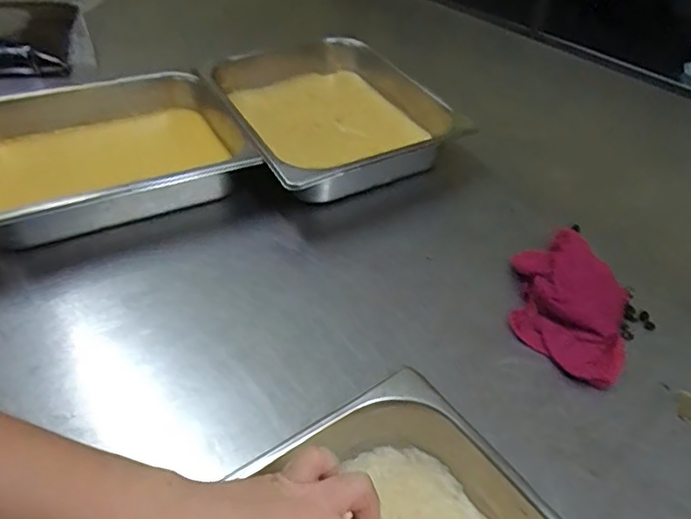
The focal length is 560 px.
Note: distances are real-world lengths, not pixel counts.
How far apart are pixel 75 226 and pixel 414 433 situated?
0.417 m

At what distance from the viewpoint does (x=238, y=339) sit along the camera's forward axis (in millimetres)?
509

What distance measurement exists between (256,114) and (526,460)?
0.535m

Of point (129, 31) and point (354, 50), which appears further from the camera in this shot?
point (129, 31)

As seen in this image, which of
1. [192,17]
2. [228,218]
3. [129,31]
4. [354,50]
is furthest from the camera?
[192,17]

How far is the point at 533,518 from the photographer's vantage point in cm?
33.8

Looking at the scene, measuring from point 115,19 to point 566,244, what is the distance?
1086 millimetres

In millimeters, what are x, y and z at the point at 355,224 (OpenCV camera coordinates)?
(12, -40, 645)

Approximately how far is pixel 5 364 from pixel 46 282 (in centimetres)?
10.3

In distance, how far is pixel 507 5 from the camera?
2.186 m

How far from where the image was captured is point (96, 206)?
576 mm

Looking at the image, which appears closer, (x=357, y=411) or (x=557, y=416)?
(x=357, y=411)

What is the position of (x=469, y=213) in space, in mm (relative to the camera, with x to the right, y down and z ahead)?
(144, -53, 641)

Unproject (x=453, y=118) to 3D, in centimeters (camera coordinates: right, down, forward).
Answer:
(13.4, -17.4, 68.5)

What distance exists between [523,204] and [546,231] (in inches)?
1.87

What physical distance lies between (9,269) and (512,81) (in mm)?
947

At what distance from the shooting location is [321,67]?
0.862 metres

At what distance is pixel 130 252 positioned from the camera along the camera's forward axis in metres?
0.596

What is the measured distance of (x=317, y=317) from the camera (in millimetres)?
531

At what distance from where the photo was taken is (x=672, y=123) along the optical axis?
79.5 cm

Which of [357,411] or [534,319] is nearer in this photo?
[357,411]

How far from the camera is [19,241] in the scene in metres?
0.579

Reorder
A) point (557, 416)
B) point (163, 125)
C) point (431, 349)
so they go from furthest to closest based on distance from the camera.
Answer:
point (163, 125)
point (431, 349)
point (557, 416)
